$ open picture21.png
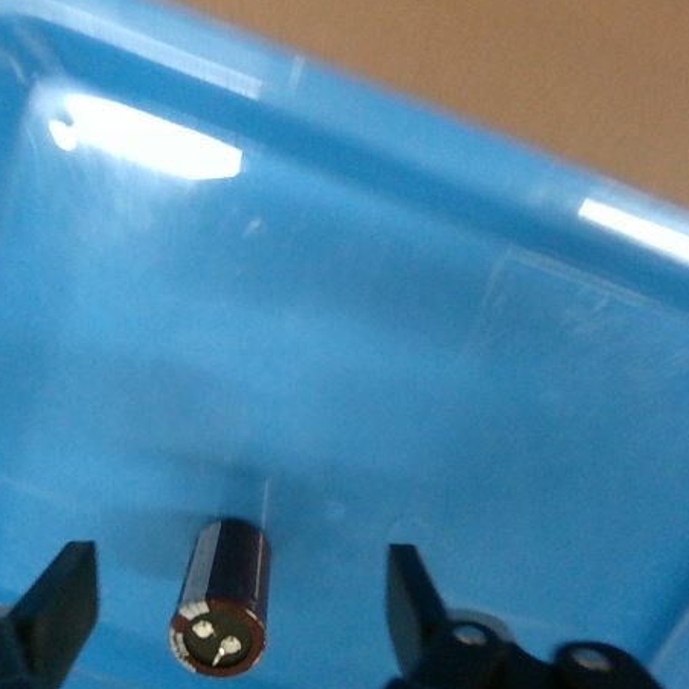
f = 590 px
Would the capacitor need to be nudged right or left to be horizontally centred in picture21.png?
right

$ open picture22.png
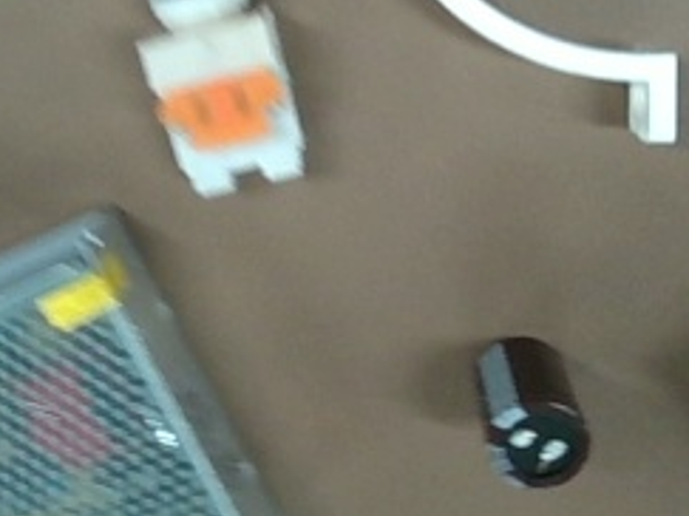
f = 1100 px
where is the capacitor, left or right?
right

